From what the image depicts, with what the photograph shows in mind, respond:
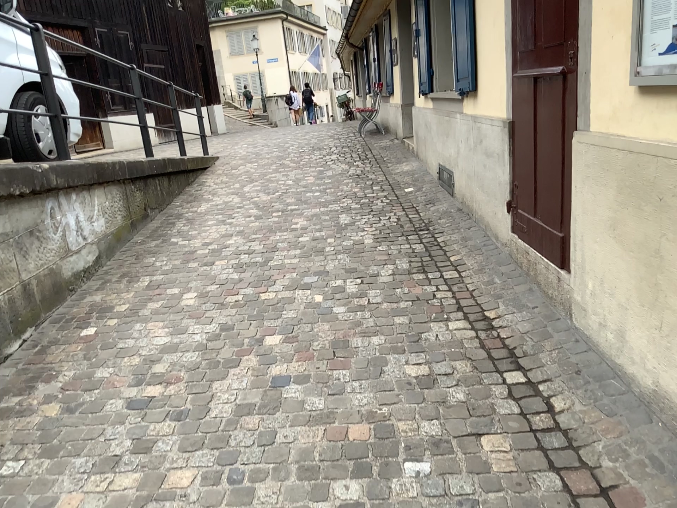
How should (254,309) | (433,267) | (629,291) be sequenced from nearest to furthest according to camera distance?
(629,291)
(254,309)
(433,267)

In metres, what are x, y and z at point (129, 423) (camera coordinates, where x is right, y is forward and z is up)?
(-0.88, 2.43, -0.73)

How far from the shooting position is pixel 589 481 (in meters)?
1.85

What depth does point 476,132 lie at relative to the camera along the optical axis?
13.3 ft

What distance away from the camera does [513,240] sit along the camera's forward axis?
3486 mm

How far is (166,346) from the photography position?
310 centimetres

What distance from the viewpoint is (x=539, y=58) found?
2752 mm

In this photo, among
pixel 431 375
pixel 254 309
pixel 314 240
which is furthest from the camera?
pixel 314 240

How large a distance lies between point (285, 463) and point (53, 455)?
974mm

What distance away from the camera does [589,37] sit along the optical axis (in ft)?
7.43

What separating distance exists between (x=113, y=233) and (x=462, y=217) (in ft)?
9.78

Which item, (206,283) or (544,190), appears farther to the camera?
(206,283)

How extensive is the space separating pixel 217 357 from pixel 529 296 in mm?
1726

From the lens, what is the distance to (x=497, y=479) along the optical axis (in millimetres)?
1915

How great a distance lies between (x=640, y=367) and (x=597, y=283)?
0.40m

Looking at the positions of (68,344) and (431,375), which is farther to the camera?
(68,344)

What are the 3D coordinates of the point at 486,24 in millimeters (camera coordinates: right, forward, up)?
(1004, 3660, 1502)

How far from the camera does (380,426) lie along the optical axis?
225cm

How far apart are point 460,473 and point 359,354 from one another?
0.95 m

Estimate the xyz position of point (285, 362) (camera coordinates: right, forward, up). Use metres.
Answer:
(-0.24, 2.81, -0.54)

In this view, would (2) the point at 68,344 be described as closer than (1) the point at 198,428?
No

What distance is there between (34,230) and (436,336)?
2618 millimetres

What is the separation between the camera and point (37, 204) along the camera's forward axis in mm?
3668
